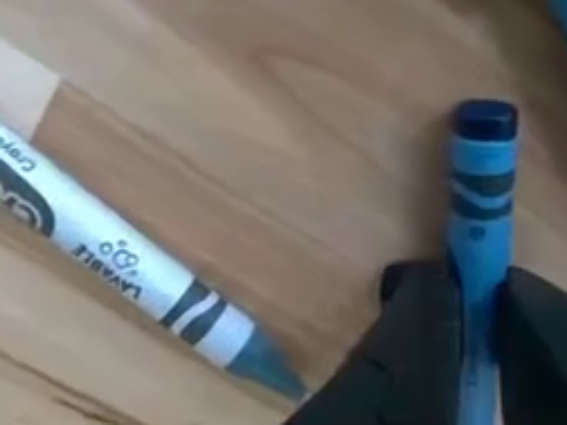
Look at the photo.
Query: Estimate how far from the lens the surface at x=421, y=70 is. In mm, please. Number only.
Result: 95
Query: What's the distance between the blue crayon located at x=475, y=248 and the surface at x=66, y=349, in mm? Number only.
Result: 72
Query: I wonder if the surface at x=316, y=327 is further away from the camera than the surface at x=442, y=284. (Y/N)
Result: Y
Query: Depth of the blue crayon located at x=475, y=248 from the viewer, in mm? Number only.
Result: 96
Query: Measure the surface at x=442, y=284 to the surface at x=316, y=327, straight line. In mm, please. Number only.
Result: 30
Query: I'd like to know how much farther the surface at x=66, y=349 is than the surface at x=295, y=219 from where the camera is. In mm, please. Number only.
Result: 22
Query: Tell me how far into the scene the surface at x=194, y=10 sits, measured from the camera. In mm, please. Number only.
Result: 99
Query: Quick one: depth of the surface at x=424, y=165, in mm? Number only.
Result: 101
